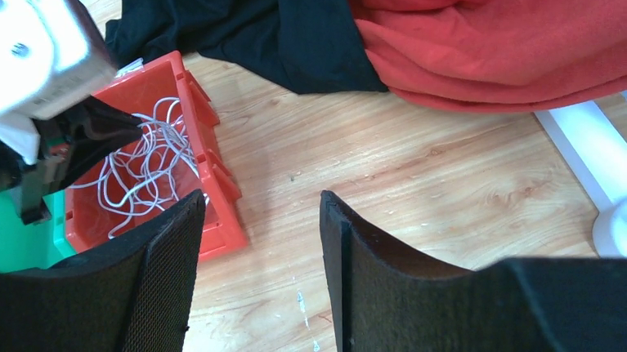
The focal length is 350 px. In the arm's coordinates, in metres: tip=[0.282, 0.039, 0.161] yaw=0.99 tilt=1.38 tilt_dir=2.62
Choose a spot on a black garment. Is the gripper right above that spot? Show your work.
Black garment: at (255, 12)
Spot straight below the gripper: (323, 268)
Offset right in the image ≈ -0.055 m
Offset up in the image ≈ 0.275 m
Image right, in the arm's axes = (cos(yaw), sin(yaw)) = (cos(0.99), sin(0.99)) = (0.549, 0.836)
Image up, in the arm's axes = (-sin(yaw), cos(yaw)) = (-0.836, 0.549)
Move = offset right · image right + offset up · image up = -0.055 · (0.549, 0.836) + 0.275 · (-0.836, 0.549) = (-0.260, 0.105) m
New position = tip + move = (0.282, 0.039) + (-0.260, 0.105) = (0.022, 0.144) m
Length of the move = √((-0.260)² + 0.105²) = 0.280 m
Lined up (within 0.02 m)? 0.280 ≥ 0.02, so no
